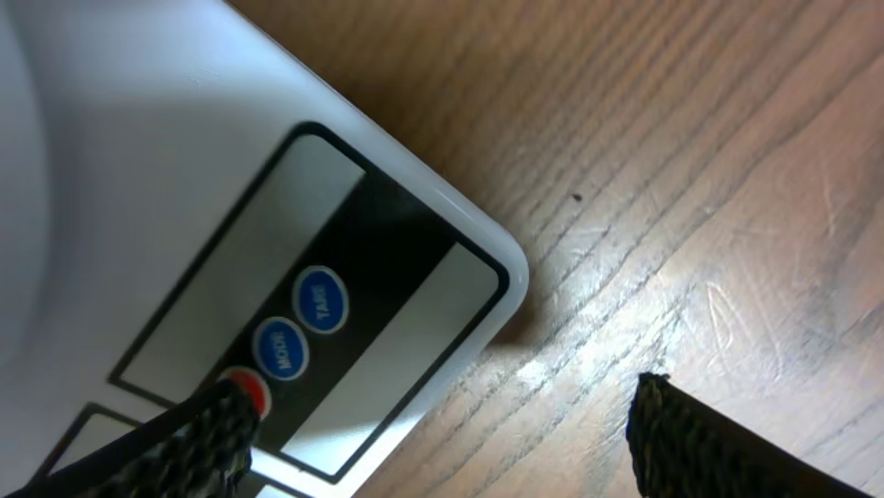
sideways offset the scale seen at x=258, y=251 vs gripper
left by 3.5 centimeters
How far ahead of the fingertips, along the approach axis, is the scale?
0.7 centimeters
Up or down, and how much, to bring the fingers in line with the scale in the wrist camera picture?
up by 3.4 centimeters
